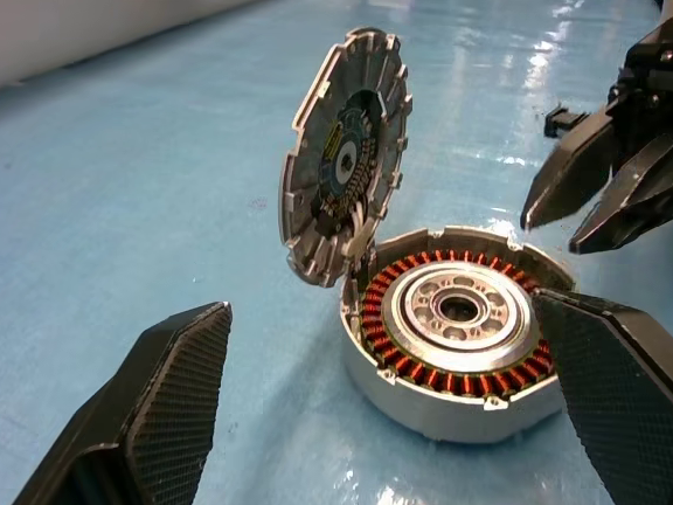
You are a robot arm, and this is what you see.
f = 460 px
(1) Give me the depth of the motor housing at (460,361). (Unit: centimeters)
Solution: 16.0cm
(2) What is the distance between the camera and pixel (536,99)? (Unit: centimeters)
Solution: 41.3cm
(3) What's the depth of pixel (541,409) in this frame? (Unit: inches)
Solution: 6.0in
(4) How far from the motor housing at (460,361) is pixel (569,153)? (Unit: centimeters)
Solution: 8.6cm
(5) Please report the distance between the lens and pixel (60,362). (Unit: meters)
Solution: 0.202m
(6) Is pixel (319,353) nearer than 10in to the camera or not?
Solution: yep
